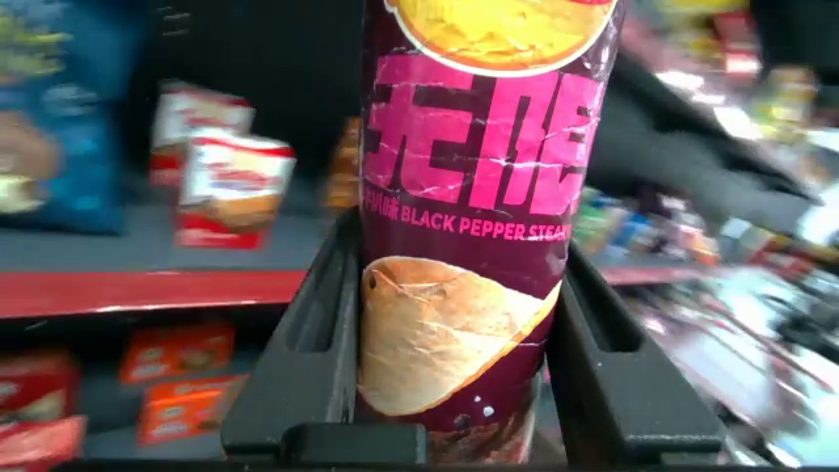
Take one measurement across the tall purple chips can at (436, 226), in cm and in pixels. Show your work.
True size ≈ 4.4 cm
Edge pixels: (362, 224), (570, 232)
Size in the image = √((570 − 362)² + (232 − 224)²) = 208 px
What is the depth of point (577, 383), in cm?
8.4
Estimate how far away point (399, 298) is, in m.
0.09
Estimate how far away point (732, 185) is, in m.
1.64
